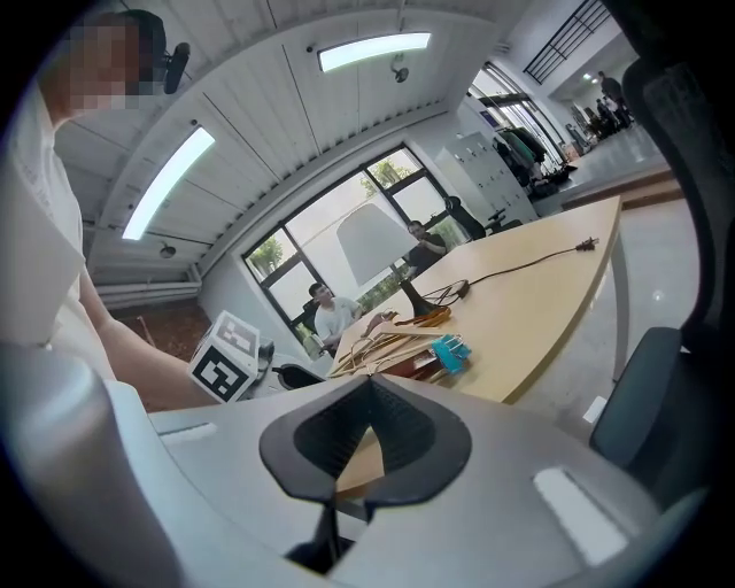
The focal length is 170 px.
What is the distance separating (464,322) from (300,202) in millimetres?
2870

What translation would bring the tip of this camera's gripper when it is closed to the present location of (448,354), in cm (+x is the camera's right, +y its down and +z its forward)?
(12.2, 4.4, 12.5)

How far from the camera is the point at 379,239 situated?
16.02 inches

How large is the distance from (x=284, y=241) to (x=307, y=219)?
516 millimetres

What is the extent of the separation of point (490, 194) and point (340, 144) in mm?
2268

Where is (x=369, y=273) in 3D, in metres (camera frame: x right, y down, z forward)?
(-0.001, -0.035, 0.423)

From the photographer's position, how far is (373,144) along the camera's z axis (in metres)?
2.241

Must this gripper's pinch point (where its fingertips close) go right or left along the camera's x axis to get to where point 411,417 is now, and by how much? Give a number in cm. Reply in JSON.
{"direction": "right", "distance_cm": 2.8}

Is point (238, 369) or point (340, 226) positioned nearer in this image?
point (238, 369)

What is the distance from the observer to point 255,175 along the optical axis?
1.722 meters

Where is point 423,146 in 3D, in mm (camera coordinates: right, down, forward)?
(854, -2258, 2243)

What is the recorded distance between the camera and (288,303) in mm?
2692

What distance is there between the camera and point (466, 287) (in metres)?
0.452

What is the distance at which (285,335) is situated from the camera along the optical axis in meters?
2.454

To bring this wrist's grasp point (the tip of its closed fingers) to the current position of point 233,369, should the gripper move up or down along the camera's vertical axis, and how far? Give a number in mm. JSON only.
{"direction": "down", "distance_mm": 25}

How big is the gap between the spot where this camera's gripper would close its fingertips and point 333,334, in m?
1.709

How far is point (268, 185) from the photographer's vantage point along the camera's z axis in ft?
6.700

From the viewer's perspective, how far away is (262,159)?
157.6 cm

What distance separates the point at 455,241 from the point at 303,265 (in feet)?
8.419

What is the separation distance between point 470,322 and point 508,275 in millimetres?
176

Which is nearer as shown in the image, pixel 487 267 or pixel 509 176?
pixel 487 267

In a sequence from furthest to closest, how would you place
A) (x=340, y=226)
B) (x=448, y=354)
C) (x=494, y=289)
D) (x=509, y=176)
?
1. (x=509, y=176)
2. (x=340, y=226)
3. (x=494, y=289)
4. (x=448, y=354)

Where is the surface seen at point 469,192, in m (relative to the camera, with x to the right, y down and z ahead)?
(1.420, -1.367, 2.091)

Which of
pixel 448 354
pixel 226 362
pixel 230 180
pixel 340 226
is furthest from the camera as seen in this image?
pixel 230 180

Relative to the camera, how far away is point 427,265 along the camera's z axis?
2.006 m

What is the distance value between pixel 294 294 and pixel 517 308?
284.7cm
